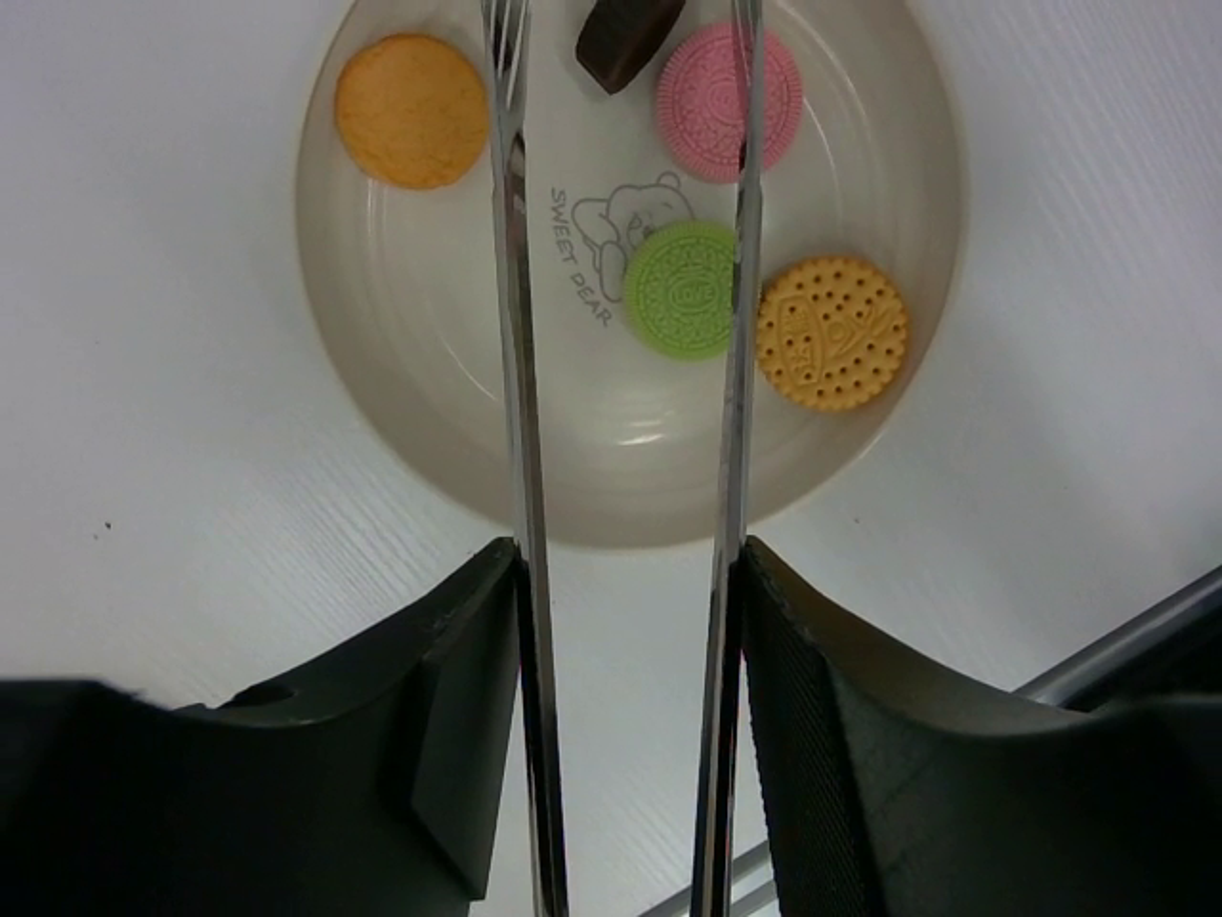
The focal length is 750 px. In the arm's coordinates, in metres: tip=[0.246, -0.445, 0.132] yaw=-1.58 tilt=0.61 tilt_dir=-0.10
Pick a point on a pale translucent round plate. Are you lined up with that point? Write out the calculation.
Pale translucent round plate: pixel (401, 272)
Where the gripper would land, going straight down: (608, 431)
Gap right in the picture: about -0.066 m
Gap up in the picture: about 0.054 m
Picture right, in the arm's axes = (cos(yaw), sin(yaw)) = (cos(-1.58), sin(-1.58)) = (-0.009, -1.000)
Picture up, in the arm's axes = (-sin(yaw), cos(yaw)) = (1.000, -0.009)
Move = gap right * picture right + gap up * picture up = -0.066 * (-0.009, -1.000) + 0.054 * (1.000, -0.009) = (0.055, 0.066) m
New position = tip + move = (0.246, -0.445) + (0.055, 0.066) = (0.301, -0.379) m
Length of the move = sqrt(0.055^2 + 0.066^2) = 0.086 m
Lined up (within 0.02 m)? 0.086 >= 0.02, so no
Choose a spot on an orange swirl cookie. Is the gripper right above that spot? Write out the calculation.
Orange swirl cookie: pixel (833, 316)
Where the gripper would land, going straight down: (608, 431)
Gap right in the picture: about 0.070 m
Gap up in the picture: about 0.041 m
Picture right, in the arm's axes = (cos(yaw), sin(yaw)) = (cos(-1.58), sin(-1.58)) = (-0.009, -1.000)
Picture up, in the arm's axes = (-sin(yaw), cos(yaw)) = (1.000, -0.009)
Move = gap right * picture right + gap up * picture up = 0.070 * (-0.009, -1.000) + 0.041 * (1.000, -0.009) = (0.040, -0.070) m
New position = tip + move = (0.246, -0.445) + (0.040, -0.070) = (0.286, -0.515) m
Length of the move = sqrt(0.040^2 + (-0.070)^2) = 0.081 m
Lined up (within 0.02 m)? 0.081 >= 0.02, so no
